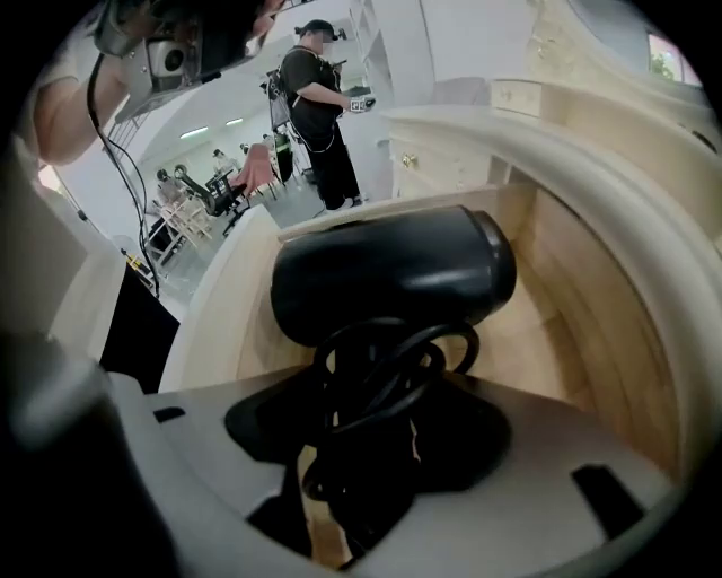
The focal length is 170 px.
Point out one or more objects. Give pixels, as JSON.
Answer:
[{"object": "black cord", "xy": [389, 367]}, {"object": "drawer", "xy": [570, 306]}, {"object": "hair dryer", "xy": [389, 272]}]

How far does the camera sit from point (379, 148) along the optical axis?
84.4cm

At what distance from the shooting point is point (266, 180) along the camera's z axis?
1924 mm

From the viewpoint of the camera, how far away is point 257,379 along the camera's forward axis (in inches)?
2.41

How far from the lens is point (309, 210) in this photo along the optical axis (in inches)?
65.27

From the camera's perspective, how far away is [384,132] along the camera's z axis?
0.773 meters

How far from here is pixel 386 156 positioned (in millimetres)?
873

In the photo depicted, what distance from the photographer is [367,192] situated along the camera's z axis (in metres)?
1.070

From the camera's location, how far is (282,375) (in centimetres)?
6.8
